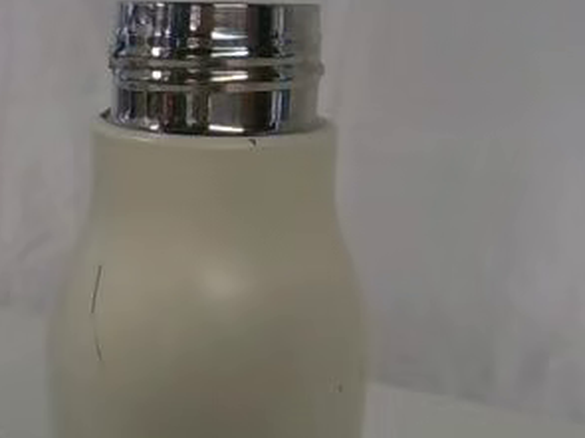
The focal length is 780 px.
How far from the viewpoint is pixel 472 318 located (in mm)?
528

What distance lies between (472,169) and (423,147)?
0.033m

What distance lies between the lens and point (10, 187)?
0.615m

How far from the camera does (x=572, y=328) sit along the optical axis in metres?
0.512

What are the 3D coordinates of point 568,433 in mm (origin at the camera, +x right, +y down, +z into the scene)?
(150, 118, 450)

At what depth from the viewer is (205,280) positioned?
126mm

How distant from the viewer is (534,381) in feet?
1.725

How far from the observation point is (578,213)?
497mm

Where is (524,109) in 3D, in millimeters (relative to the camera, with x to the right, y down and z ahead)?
(136, -65, 492)

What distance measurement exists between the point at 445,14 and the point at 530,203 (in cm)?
12.6

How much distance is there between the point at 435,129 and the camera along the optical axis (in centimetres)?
50.7

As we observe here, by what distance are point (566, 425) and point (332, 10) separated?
28.4 centimetres

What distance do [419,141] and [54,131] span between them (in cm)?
27.6

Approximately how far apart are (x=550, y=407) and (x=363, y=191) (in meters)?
0.184

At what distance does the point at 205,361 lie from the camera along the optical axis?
12.6 centimetres

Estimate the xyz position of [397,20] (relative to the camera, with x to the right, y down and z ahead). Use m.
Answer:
(0.063, -0.122, 0.498)

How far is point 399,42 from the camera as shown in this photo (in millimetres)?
501
